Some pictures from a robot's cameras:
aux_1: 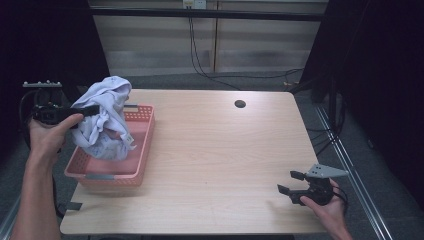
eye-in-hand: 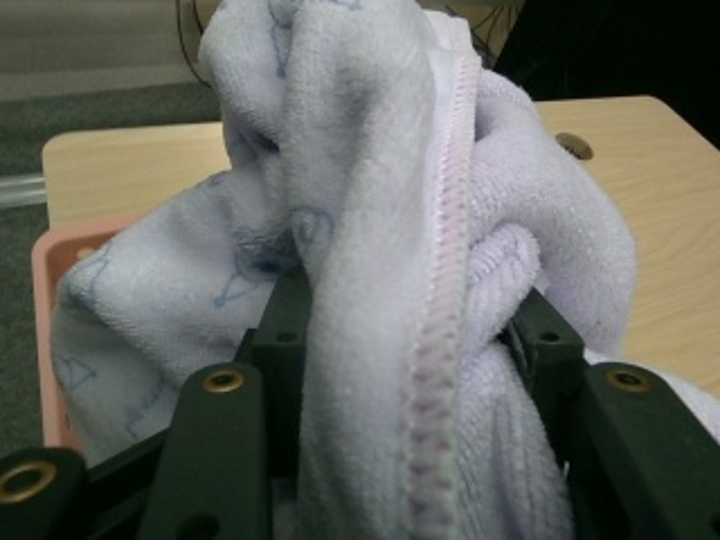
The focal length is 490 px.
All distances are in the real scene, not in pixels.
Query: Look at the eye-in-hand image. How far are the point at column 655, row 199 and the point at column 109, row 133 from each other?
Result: 0.579 m
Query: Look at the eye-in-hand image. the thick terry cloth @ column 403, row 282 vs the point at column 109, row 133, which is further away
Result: The point at column 109, row 133
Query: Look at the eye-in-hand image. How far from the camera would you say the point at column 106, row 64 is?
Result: 1.349 m
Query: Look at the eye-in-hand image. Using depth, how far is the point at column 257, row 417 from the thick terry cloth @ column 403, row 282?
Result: 0.027 m
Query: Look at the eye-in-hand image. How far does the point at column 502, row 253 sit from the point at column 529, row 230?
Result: 0.009 m
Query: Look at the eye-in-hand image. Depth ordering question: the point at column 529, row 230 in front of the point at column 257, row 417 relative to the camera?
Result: No
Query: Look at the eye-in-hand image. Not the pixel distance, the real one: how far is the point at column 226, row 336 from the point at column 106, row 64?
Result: 1.545 m
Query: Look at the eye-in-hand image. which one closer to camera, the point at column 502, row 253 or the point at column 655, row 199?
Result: The point at column 502, row 253
